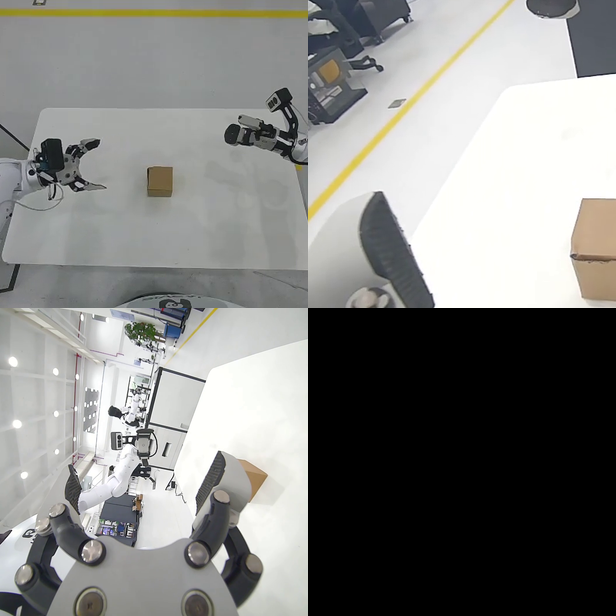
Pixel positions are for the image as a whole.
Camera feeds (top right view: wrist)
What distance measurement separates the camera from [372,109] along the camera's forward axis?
3.033m

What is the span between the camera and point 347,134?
2809mm

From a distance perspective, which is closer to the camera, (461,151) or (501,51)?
(461,151)

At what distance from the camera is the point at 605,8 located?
113.1cm

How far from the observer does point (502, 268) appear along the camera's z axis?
17.12 inches

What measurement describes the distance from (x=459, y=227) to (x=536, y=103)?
344 mm

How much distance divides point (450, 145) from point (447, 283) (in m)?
1.655

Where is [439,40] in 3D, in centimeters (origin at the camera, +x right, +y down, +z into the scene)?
(-21.1, -118.7, 391.4)

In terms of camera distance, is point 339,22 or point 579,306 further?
point 339,22

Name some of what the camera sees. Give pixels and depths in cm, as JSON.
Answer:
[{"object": "carton", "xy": [615, 257], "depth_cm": 28.3}]

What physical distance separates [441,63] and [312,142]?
124.2cm

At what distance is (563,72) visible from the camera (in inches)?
91.02

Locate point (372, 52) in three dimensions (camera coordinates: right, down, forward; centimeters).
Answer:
(-99.4, -115.1, 448.0)

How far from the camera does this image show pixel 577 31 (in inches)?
48.52

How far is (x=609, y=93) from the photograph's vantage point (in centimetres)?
65.0

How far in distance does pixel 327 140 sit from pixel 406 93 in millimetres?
691

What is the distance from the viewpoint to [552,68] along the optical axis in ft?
7.924
